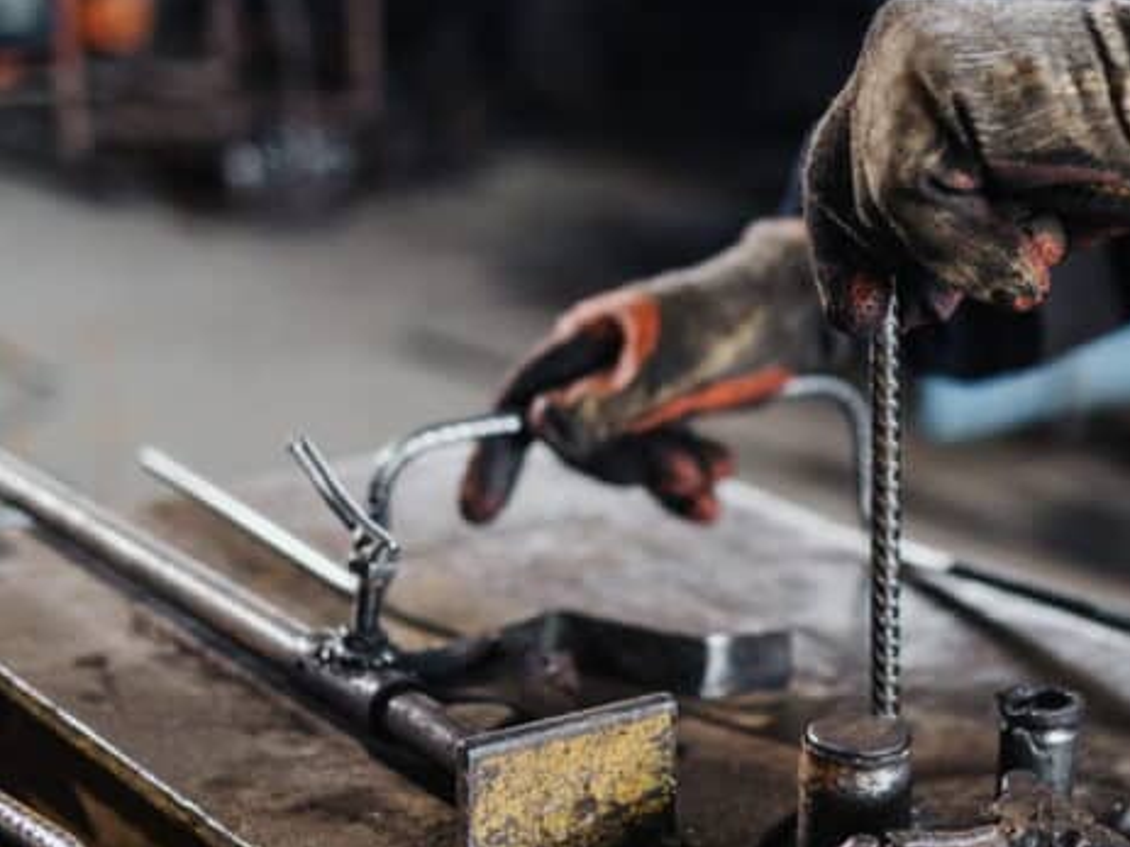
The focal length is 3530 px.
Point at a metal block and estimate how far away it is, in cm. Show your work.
Position in the image: (565, 792)
Edges: (469, 840), (672, 738)
Span in the image = √((672 − 469)² + (840 − 738)²) = 227 px
Actual span ≈ 7.1 cm
Depth = focal length × actual span / span in the image = 3530 × 7.1 / 227 = 110.4 cm
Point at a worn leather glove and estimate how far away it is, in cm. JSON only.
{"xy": [992, 145], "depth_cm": 106.9}
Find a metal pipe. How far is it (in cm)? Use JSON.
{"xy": [215, 606], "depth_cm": 125.8}
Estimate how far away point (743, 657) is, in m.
1.26
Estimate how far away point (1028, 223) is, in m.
1.10
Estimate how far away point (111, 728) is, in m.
1.19
